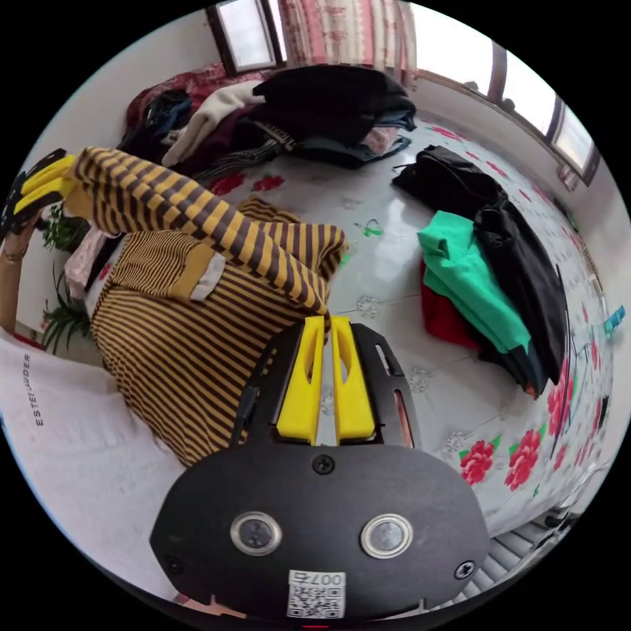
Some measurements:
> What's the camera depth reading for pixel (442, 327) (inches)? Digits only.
6.9
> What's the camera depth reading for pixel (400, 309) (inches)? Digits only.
8.2
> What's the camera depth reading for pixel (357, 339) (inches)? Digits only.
3.7
